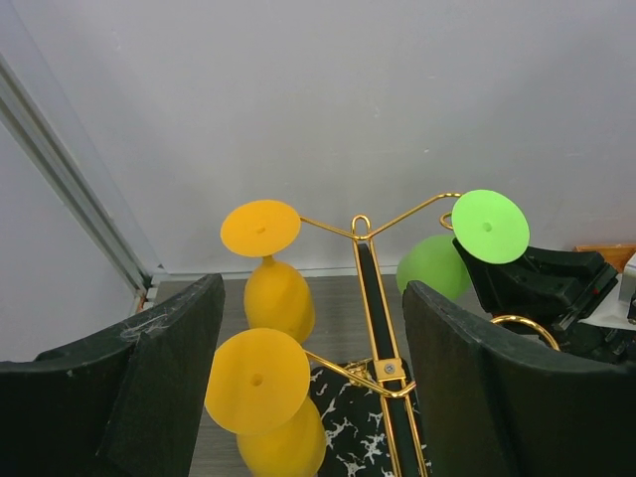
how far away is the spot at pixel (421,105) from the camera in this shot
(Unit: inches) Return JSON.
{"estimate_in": 18.2}
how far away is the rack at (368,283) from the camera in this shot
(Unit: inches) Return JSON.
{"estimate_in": 13.2}
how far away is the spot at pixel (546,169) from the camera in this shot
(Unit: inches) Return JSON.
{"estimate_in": 20.9}
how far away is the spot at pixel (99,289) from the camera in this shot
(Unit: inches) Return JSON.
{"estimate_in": 24.3}
